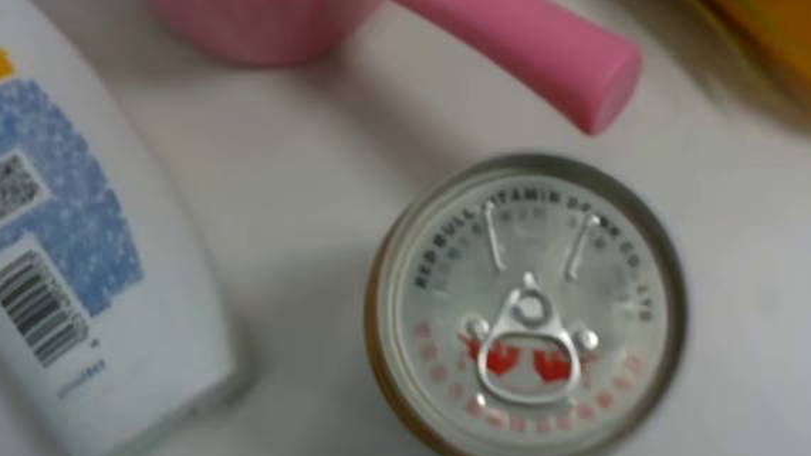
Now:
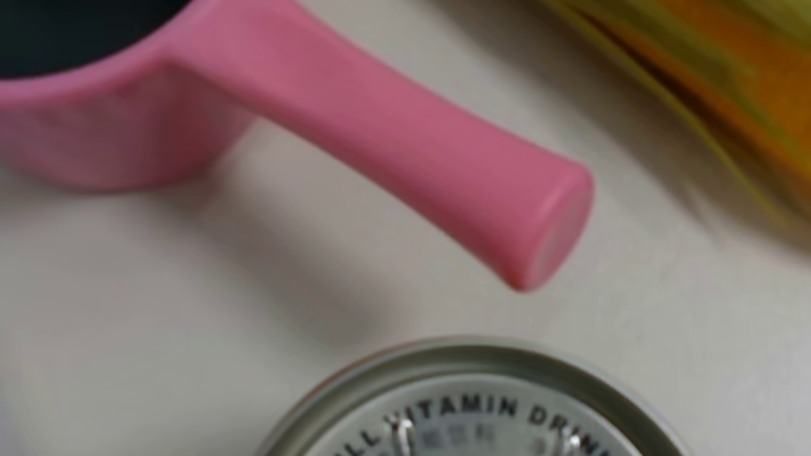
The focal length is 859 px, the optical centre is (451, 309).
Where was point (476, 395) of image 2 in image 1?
[534, 189]
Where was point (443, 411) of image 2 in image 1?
[513, 198]
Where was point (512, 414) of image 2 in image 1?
[556, 201]
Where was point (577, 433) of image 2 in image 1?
[597, 215]
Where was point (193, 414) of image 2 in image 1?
[307, 240]
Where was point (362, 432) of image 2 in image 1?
[464, 210]
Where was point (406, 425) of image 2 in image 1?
[491, 206]
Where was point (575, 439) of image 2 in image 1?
[596, 218]
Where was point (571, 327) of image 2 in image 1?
hidden
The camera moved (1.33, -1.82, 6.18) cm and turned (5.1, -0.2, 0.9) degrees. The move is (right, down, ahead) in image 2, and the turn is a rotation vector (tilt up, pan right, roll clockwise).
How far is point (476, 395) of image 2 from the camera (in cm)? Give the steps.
Same point in image 1: (534, 189)
Lens distortion: small
Corrected for the turn = (534, 189) rotated by (-5.1, 0.2, -0.9) degrees = (535, 265)
Parallax in y = 265 − 395 = -130 px
Pixels from centre = 265 − 309 = -44 px
Depth = (focal length × move down − pixels from centre × move ahead) / parallax = (859 × (-1.82) − (-44) × 6.18) / (-130) = (-1563.38 − (-271.92)) / (-130) = -1291.46 / (-130) = 9.9 cm
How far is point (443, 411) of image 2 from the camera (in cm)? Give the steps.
Same point in image 1: (513, 198)
Lens distortion: small
Corrected for the turn = (513, 198) rotated by (-5.1, 0.2, -0.9) degrees = (514, 274)
Parallax in y = 274 − 411 = -137 px
Pixels from centre = 274 − 309 = -35 px
Depth = (focal length × move down − pixels from centre × move ahead) / parallax = (859 × (-1.82) − (-35) × 6.18) / (-137) = (-1563.38 − (-216.3)) / (-137) = -1347.08 / (-137) = 9.8 cm
